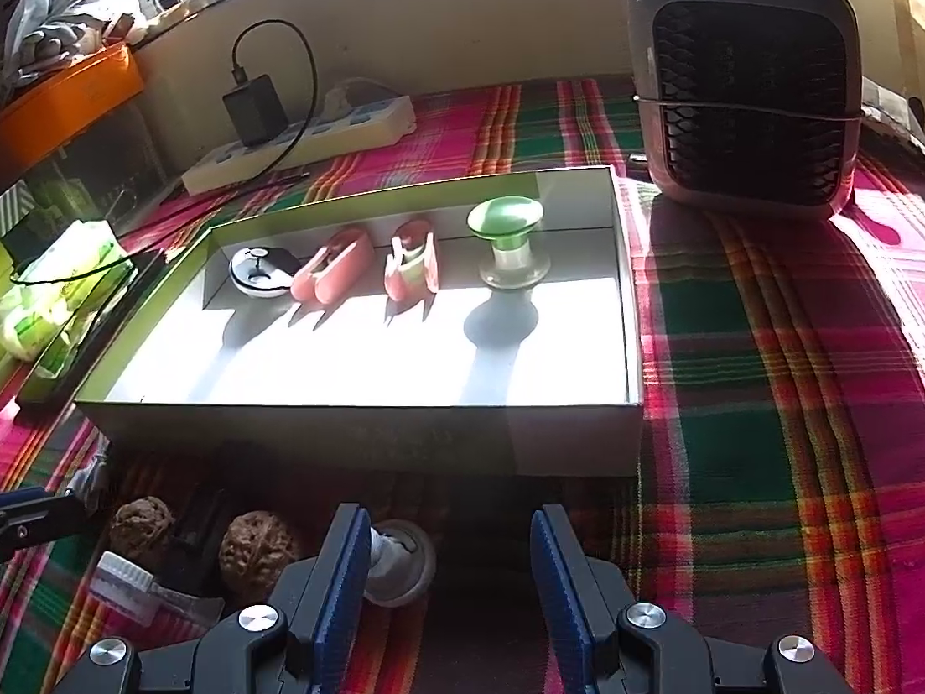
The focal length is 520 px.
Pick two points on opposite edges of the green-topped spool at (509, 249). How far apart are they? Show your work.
Real span ≈ 4.3 cm
Opposite edges: (503, 196), (514, 289)
Apparent span = √((514 - 503)² + (289 - 196)²) = 94 px
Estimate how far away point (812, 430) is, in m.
0.145
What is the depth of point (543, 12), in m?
0.413
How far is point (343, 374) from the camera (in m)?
0.219
